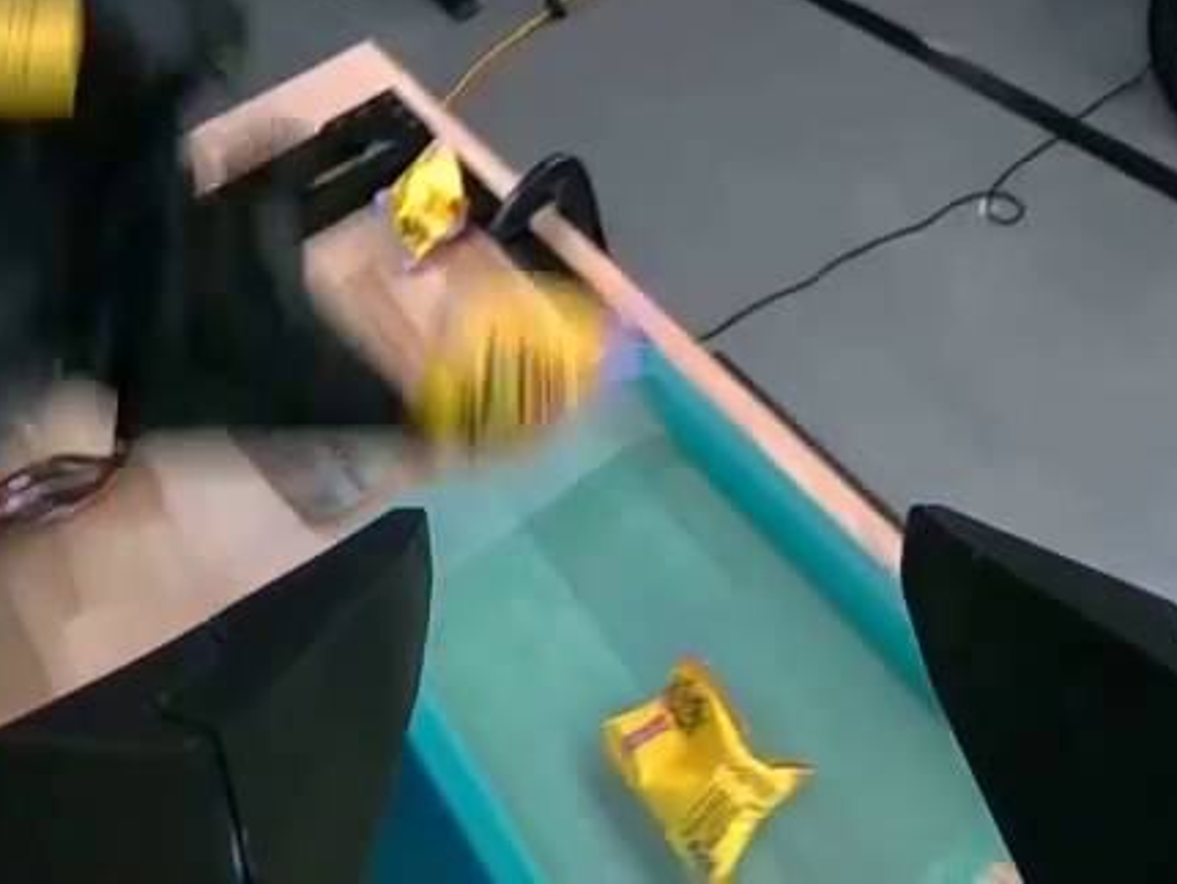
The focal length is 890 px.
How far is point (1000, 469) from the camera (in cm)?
136.9
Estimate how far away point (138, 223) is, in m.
0.215
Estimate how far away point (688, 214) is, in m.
1.774
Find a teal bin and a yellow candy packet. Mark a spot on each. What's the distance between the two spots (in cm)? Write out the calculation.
Teal bin: at (636, 551), depth ≈ 43.9 cm
Yellow candy packet: at (707, 786), depth ≈ 35.1 cm
Difference across the image ≈ 8.2 cm
Depth difference = 43.9 − 35.1 = 8.8 cm
Distance = √(difference across the image² + depth difference²) = √(8.2² + 8.8²) = 12.0 cm
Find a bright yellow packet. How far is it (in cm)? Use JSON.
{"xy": [502, 403], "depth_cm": 23.8}
